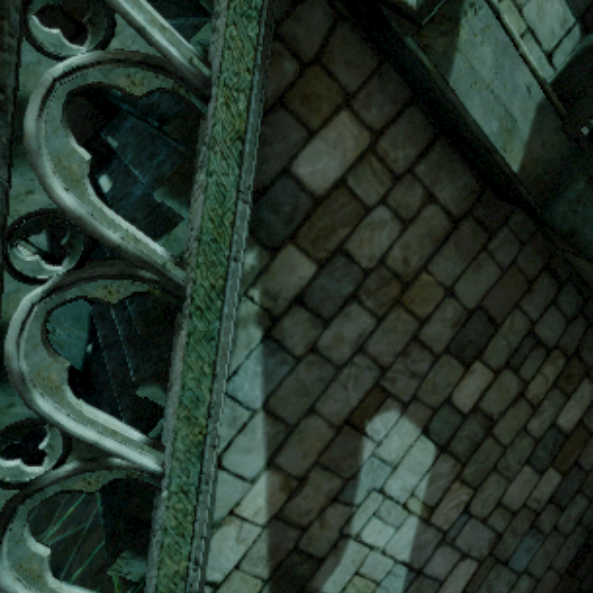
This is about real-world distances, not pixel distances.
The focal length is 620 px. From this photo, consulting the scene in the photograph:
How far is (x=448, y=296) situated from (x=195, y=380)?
1.92 metres

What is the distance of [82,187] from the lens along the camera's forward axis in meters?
3.33

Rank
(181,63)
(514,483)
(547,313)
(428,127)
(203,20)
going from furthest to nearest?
1. (514,483)
2. (547,313)
3. (428,127)
4. (203,20)
5. (181,63)

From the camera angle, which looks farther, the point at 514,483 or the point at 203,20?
the point at 514,483

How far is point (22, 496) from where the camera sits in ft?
12.5

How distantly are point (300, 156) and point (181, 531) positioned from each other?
2338mm

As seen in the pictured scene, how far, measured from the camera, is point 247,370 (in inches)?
165

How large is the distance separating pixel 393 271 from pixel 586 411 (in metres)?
2.87

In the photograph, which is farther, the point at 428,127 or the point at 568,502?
the point at 568,502

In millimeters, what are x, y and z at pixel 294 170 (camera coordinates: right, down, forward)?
(-2, -774, 3795)

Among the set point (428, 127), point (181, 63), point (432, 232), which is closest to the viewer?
point (181, 63)

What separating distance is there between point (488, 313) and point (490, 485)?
1.67 meters

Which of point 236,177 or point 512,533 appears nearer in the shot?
point 236,177

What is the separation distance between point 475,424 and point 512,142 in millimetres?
2497

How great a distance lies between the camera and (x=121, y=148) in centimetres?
485

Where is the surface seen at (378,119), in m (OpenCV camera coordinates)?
(0.52, -1.14, 3.87)

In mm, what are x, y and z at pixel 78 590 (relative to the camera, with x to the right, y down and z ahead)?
(-1187, 1641, 4251)

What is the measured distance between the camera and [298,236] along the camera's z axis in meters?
3.97

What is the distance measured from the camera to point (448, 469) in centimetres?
529

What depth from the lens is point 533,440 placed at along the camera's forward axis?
18.5 feet

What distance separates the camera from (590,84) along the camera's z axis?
394cm

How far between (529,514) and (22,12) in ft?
18.6

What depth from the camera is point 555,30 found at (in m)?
4.14
